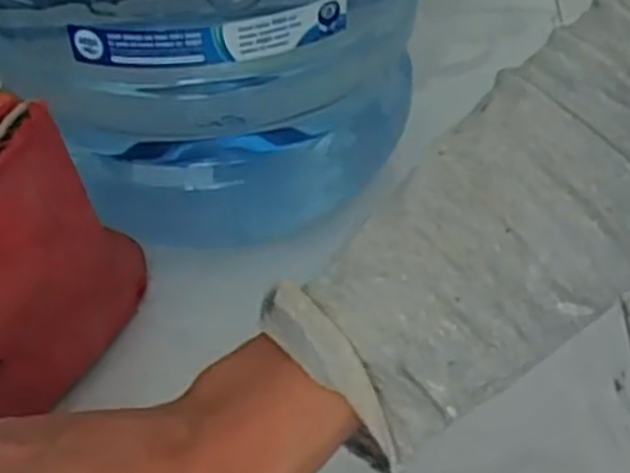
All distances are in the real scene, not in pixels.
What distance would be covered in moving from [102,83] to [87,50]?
0.059 feet

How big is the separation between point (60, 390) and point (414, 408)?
21.0cm

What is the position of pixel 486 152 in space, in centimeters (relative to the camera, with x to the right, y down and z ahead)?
(5.8, -2.9, 29.0)

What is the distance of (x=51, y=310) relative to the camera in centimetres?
39.5

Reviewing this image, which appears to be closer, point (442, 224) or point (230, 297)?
point (442, 224)

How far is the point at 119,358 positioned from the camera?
0.441m

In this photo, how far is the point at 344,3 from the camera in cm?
41.5

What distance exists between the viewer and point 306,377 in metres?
0.269

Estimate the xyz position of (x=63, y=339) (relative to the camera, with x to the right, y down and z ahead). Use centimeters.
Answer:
(-12.7, 5.2, 40.8)

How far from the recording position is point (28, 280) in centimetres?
37.8

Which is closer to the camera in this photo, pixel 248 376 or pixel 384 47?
pixel 248 376

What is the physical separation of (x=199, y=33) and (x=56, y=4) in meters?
0.069

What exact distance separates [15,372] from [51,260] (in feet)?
0.184

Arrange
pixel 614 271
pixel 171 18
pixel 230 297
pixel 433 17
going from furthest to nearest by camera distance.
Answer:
pixel 433 17
pixel 230 297
pixel 171 18
pixel 614 271

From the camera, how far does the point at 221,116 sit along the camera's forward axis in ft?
1.398

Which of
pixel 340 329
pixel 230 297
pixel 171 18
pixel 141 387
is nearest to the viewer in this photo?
pixel 340 329

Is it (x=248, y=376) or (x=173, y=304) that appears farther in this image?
(x=173, y=304)

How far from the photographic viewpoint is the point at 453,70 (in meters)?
0.966

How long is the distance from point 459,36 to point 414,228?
2.282 feet

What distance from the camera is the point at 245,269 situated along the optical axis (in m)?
0.490

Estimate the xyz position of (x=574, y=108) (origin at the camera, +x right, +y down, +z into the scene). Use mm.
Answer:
(87, -43, 288)

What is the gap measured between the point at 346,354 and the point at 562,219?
0.088 m

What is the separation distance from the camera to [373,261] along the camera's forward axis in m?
0.288
